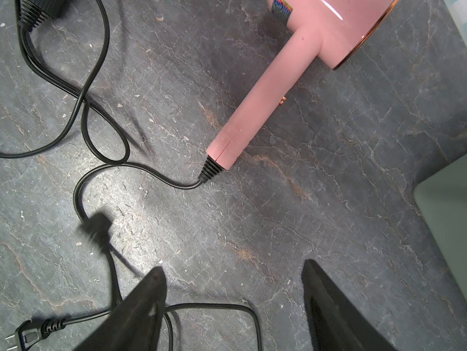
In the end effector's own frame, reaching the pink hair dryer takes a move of 9.7 centimeters right, 11.9 centimeters up and 16.8 centimeters forward.
